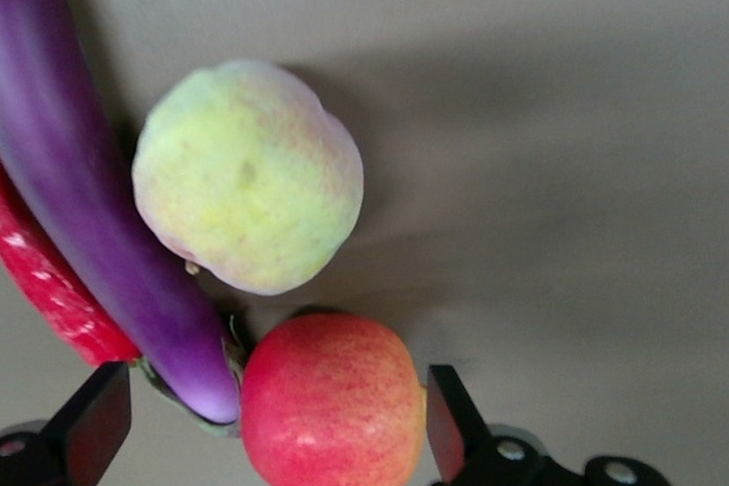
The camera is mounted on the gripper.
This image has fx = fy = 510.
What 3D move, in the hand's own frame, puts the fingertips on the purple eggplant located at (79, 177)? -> 7.5 cm left; 6.2 cm up; 2.7 cm forward
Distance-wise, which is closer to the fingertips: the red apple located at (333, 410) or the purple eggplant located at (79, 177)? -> the red apple
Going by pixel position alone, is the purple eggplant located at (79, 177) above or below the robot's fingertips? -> above
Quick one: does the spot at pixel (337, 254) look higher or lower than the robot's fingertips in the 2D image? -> higher
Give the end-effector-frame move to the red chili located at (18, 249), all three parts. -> 11.0 cm left; 3.1 cm up; 4.6 cm forward
